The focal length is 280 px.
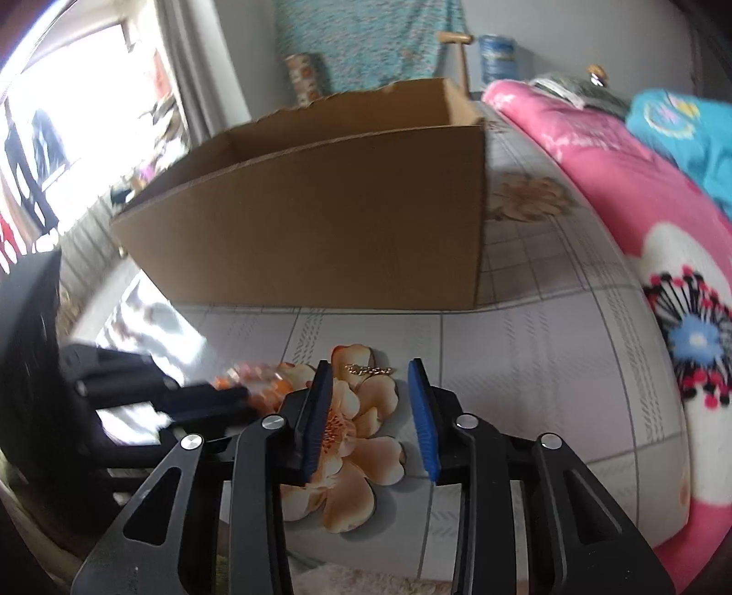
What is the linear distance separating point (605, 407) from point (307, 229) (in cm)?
17.2

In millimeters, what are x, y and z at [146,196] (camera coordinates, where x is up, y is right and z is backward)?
(106, -231, -199)

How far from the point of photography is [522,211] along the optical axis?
205mm

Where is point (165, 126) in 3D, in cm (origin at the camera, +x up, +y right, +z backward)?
(121.1, -145.1, -125.0)

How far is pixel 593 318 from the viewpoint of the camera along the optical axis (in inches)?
4.81

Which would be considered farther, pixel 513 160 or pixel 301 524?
pixel 513 160

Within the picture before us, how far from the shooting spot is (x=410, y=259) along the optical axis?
0.458ft

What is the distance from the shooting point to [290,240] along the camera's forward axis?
142 millimetres

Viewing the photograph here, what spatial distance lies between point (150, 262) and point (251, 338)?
0.12 meters

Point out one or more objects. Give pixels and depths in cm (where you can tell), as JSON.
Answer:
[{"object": "pink blanket", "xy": [609, 192]}, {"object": "blue garment", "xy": [686, 128]}, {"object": "open cardboard box", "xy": [320, 243], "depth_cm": 14.1}, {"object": "small gold chain", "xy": [368, 370]}]

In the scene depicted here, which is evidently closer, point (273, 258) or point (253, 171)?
point (253, 171)

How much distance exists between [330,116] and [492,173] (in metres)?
0.19

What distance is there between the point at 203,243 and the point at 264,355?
0.09 meters

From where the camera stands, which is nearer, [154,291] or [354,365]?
[354,365]

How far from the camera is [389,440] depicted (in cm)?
12.6

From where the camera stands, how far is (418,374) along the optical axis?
0.345 feet

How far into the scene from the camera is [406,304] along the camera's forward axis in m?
0.17

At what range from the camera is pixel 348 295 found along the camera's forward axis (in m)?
0.17
